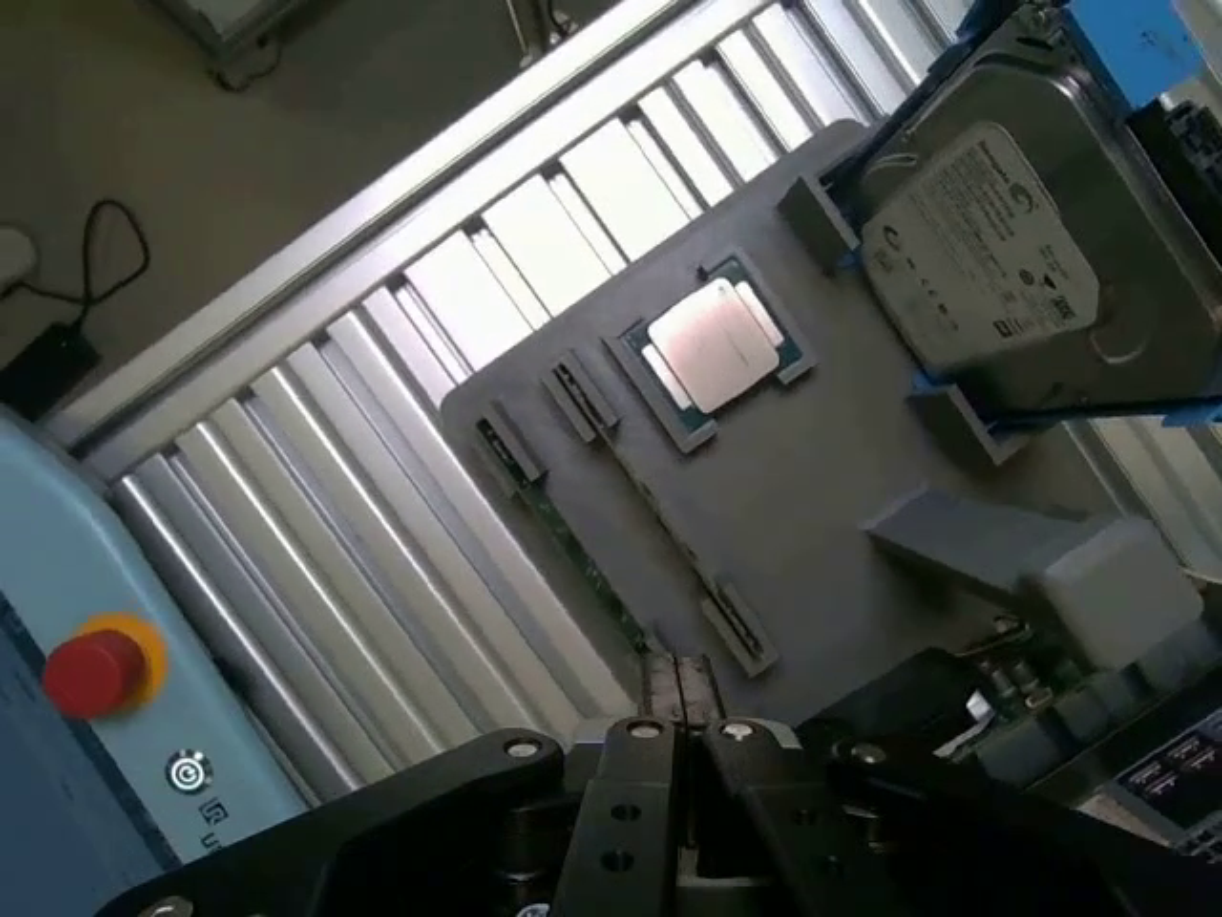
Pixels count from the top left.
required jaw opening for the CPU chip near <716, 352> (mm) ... 43
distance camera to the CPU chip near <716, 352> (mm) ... 291
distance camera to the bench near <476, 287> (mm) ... 313
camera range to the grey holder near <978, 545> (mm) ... 225
